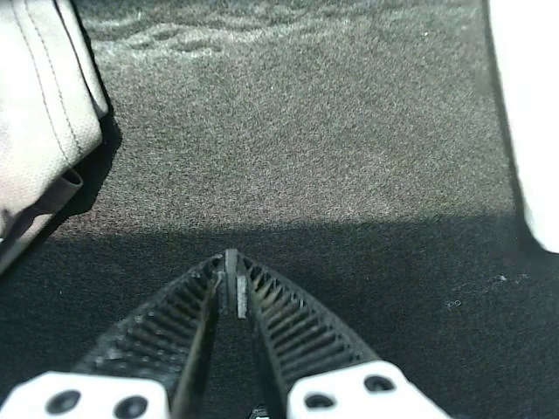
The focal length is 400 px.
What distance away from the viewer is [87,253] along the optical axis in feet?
0.643

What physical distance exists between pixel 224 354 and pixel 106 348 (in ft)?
0.450

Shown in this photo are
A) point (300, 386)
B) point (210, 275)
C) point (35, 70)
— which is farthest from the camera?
point (35, 70)

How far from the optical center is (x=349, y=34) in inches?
6.61

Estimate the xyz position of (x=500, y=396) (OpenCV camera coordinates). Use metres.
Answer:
(0.128, 0.107, 0.220)

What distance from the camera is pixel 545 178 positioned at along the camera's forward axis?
185 mm

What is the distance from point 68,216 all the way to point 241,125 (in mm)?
94

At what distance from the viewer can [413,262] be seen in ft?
0.650

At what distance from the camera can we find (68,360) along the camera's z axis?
0.214 meters

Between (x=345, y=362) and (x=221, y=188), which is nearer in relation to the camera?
(x=345, y=362)

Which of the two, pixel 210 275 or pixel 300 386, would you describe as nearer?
pixel 300 386

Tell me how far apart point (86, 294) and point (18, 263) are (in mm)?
36

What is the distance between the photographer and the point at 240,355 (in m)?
0.213

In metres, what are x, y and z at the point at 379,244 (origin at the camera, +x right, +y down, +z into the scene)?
(0.054, 0.020, 0.195)

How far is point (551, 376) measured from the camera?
0.716ft

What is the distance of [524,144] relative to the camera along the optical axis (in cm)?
18.1

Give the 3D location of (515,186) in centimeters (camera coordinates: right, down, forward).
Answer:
(11.5, -0.8, 18.7)

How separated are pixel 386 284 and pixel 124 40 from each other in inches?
6.53

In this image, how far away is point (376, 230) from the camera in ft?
0.634

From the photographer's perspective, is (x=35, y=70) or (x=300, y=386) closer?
(x=300, y=386)

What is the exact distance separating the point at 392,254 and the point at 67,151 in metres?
0.158

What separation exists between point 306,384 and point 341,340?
0.060ft

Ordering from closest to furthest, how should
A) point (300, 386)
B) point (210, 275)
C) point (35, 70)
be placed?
point (300, 386) → point (210, 275) → point (35, 70)
